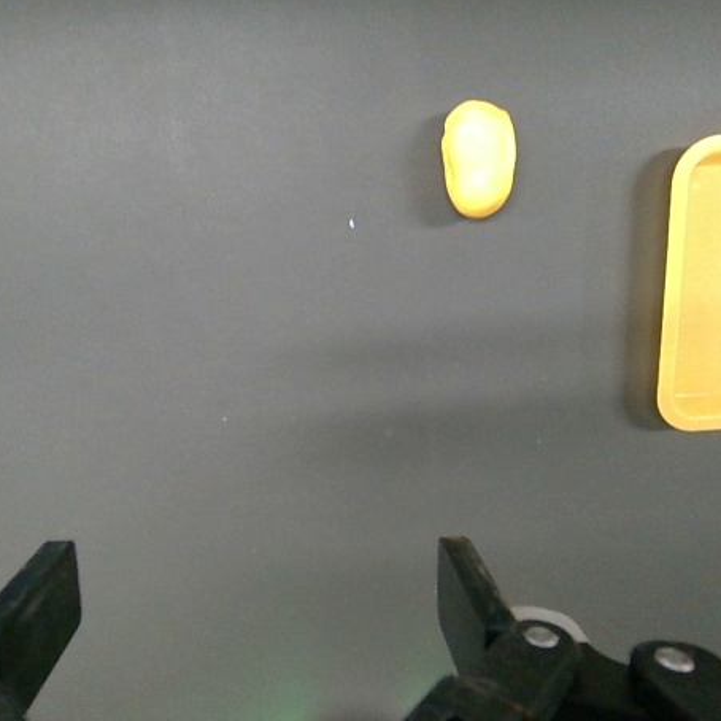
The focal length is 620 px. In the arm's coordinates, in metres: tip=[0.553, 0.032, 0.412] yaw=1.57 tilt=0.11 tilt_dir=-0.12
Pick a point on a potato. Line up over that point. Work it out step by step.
Potato: pixel (480, 159)
Spot straight below the gripper: (293, 324)
Offset right in the image: about 0.155 m
Offset up in the image: about 0.140 m
Image right, in the arm's axes = (cos(yaw), sin(yaw)) = (cos(1.57), sin(1.57)) = (0.001, 1.000)
Image up, in the arm's axes = (-sin(yaw), cos(yaw)) = (-1.000, 0.001)
Move = offset right * image right + offset up * image up = 0.155 * (0.001, 1.000) + 0.140 * (-1.000, 0.001) = (-0.140, 0.155) m
Target = tip + move = (0.553, 0.032) + (-0.140, 0.155) = (0.413, 0.187) m
Distance to move = sqrt((-0.140)^2 + 0.155^2) = 0.209 m
Lined up already (within 0.02 m)? 0.209 >= 0.02, so no
